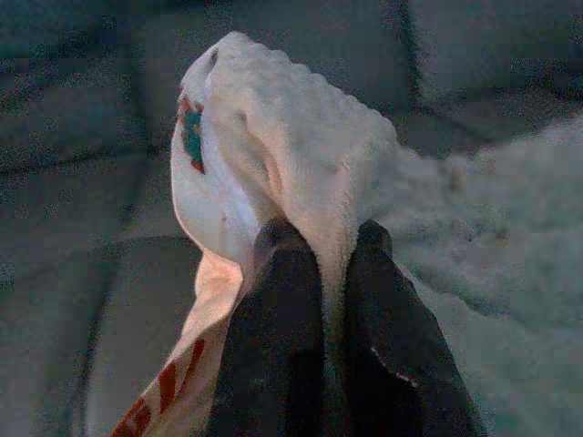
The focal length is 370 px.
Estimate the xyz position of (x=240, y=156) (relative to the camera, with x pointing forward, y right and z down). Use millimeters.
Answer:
(120, -18, -20)

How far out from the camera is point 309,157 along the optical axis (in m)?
0.105

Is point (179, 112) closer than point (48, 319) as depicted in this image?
Yes

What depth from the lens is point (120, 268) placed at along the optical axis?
0.406 metres

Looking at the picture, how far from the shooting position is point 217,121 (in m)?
0.133

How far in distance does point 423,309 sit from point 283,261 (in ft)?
0.088

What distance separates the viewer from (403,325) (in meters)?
0.062

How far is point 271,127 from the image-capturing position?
11.3 cm

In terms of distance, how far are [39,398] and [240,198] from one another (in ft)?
0.890

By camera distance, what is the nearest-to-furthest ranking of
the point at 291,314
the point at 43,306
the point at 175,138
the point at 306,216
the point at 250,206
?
the point at 291,314 → the point at 306,216 → the point at 250,206 → the point at 175,138 → the point at 43,306

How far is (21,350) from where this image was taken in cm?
30.8

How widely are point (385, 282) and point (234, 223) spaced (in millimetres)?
61

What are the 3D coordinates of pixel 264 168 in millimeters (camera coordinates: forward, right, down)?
(113, -9, -15)

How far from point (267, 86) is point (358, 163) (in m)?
0.053

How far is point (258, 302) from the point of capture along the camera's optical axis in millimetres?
65

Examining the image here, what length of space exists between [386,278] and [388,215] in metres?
0.047

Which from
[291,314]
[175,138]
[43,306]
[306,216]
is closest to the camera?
[291,314]

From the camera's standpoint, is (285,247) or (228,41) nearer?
(285,247)

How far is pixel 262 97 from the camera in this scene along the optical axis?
0.129 metres

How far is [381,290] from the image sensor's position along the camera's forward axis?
6.6cm

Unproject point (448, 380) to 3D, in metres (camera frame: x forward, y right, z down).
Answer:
(0.057, 0.024, 0.025)

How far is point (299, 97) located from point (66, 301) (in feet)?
1.122

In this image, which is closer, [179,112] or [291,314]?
[291,314]
